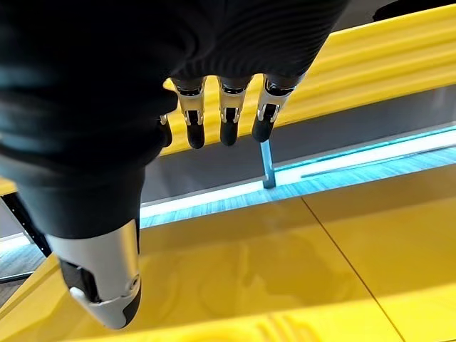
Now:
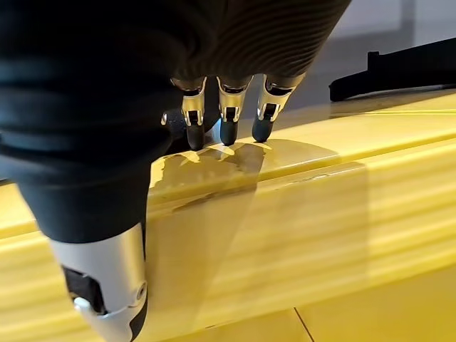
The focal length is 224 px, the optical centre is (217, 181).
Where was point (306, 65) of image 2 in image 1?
on the gripper
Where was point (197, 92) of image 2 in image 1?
on the gripper
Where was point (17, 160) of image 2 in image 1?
on the gripper
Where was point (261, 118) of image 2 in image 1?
on the gripper
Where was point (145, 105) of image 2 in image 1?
on the gripper
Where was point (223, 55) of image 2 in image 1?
on the gripper
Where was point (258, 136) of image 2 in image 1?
on the gripper
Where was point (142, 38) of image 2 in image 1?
on the gripper
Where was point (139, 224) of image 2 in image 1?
on the gripper
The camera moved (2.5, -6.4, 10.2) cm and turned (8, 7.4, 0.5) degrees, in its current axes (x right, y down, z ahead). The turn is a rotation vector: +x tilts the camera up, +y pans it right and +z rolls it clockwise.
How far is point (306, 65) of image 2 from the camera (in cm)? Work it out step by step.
Same point in image 1: it moves with the camera, so can't triangulate
Depth by eye ≈ 8.9 cm
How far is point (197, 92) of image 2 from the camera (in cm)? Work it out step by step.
Same point in image 1: it moves with the camera, so can't triangulate
Depth by eye ≈ 13.4 cm
